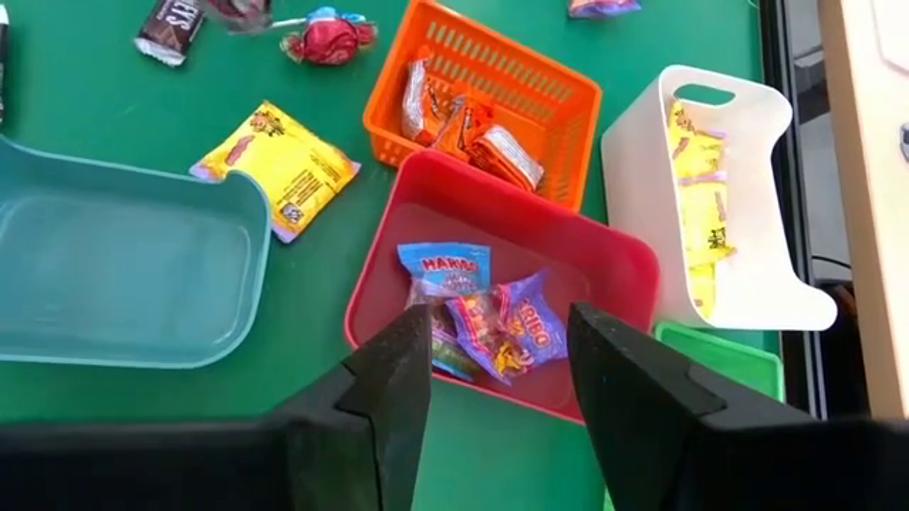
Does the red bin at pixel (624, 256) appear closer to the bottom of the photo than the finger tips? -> no
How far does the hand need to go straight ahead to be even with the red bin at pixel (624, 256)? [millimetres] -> 205 millimetres
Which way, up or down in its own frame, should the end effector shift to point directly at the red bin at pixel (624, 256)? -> down
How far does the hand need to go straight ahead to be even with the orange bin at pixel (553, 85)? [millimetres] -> 276 millimetres
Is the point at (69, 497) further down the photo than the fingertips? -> yes
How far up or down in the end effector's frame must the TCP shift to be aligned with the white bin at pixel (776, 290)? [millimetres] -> down: 99 millimetres
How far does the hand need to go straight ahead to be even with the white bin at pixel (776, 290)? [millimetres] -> 235 millimetres
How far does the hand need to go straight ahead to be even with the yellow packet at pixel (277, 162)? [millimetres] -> 203 millimetres
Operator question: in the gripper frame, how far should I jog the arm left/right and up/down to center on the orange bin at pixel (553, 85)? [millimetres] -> right: 65 millimetres; up: 53 millimetres
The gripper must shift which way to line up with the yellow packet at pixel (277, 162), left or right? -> left
